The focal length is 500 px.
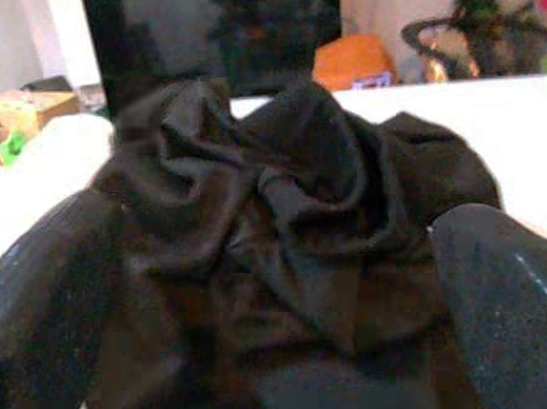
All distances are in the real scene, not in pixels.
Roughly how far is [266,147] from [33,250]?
22.0 centimetres

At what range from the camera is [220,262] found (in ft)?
0.811

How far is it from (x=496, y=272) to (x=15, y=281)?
72 mm

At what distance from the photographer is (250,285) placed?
244mm

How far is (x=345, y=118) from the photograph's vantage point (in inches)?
10.39

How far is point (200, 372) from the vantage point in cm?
20.2

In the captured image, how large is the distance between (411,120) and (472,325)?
0.241 m

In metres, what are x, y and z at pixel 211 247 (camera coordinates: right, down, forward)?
(-0.030, 0.021, 0.243)

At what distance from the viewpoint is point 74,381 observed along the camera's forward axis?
0.072 m

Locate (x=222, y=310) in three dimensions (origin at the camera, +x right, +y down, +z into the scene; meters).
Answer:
(-0.025, 0.051, 0.238)

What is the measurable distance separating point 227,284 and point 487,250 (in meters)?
0.173

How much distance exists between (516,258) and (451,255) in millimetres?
19

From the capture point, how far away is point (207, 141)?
0.286m

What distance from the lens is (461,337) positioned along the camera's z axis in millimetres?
92

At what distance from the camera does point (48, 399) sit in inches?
2.57

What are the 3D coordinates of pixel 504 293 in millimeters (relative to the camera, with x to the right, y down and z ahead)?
(36, 14, 80)

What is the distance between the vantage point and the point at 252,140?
28.7 cm
